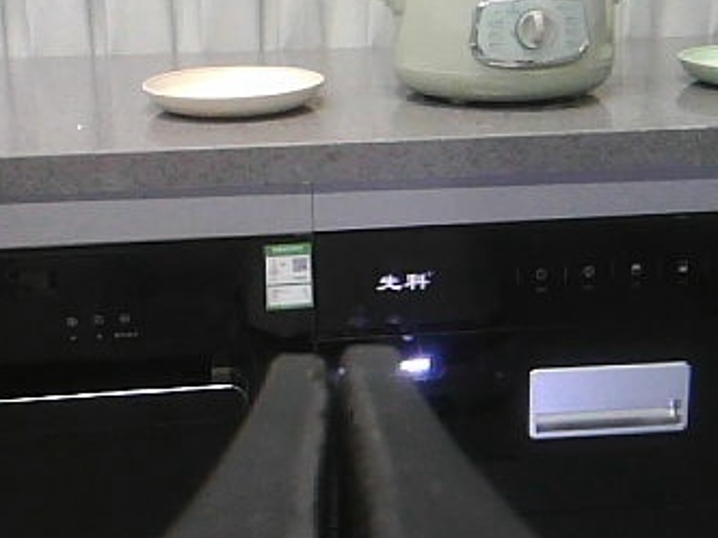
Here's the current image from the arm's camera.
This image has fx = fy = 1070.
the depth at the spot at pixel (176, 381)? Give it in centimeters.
about 101.9 centimeters
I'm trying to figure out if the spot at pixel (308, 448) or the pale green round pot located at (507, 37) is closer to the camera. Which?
the spot at pixel (308, 448)
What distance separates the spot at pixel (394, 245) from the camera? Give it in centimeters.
about 101.1 centimeters
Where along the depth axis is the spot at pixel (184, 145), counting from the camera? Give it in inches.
about 37.9 inches
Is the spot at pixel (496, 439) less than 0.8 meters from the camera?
no
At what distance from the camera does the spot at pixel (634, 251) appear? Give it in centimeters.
about 104.1 centimeters
